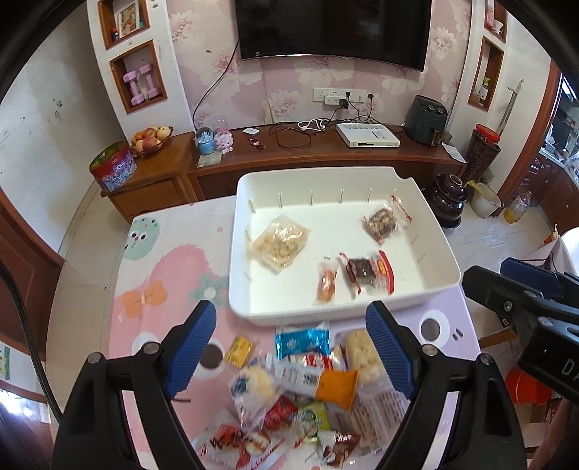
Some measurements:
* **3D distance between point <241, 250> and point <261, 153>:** 0.88m
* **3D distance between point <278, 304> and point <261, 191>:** 0.20m
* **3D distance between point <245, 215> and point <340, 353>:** 0.26m
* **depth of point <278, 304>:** 0.32m
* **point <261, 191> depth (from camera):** 0.39m
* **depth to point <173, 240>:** 0.40m
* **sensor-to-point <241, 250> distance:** 0.32m
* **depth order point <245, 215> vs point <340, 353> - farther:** point <245, 215>
